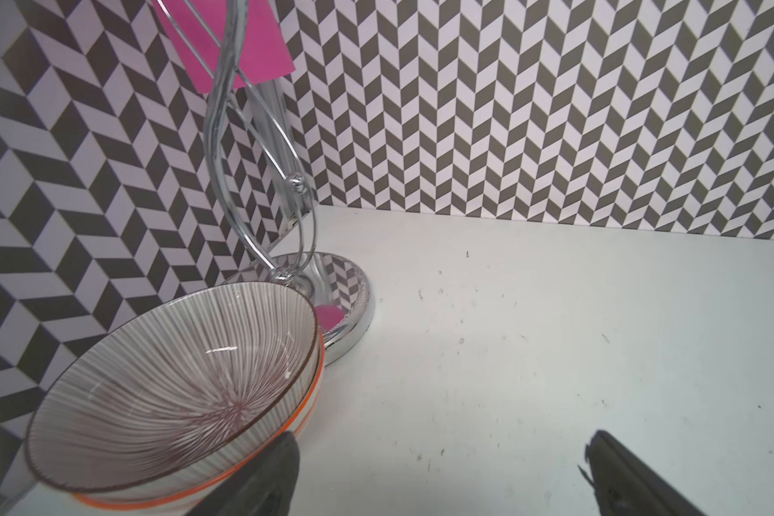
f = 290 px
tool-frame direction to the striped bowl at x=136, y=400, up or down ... Down
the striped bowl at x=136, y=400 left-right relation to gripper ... Left
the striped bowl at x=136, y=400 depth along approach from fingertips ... 8.4 centimetres
